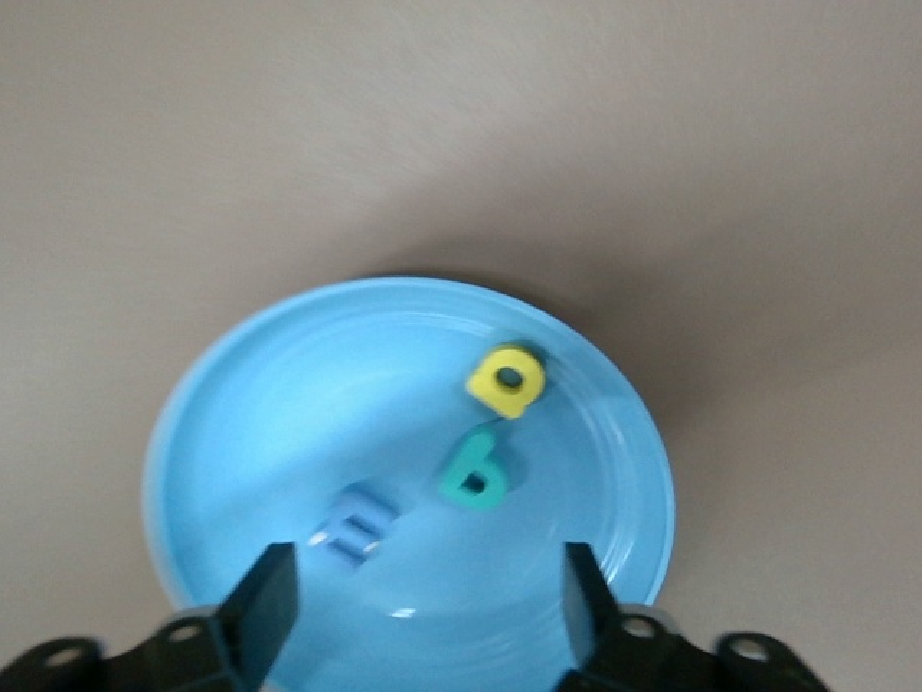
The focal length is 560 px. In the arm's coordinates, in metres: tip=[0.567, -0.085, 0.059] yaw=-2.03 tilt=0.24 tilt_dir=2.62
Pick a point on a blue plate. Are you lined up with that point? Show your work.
Blue plate: at (332, 400)
Going straight down, the gripper lands at: (440, 465)
Offset right in the image ≈ -0.041 m
Offset up in the image ≈ 0.028 m
Image right, in the arm's axes = (cos(yaw), sin(yaw)) = (cos(-2.03), sin(-2.03)) = (-0.443, -0.896)
Image up, in the arm's axes = (-sin(yaw), cos(yaw)) = (0.896, -0.443)
Move = offset right × image right + offset up × image up = -0.041 × (-0.443, -0.896) + 0.028 × (0.896, -0.443) = (0.043, 0.024) m
New position = tip + move = (0.567, -0.085) + (0.043, 0.024) = (0.610, -0.061) m
Length of the move = √(0.043² + 0.024²) = 0.049 m
Lined up (within 0.02 m)? 0.049 ≥ 0.02, so no
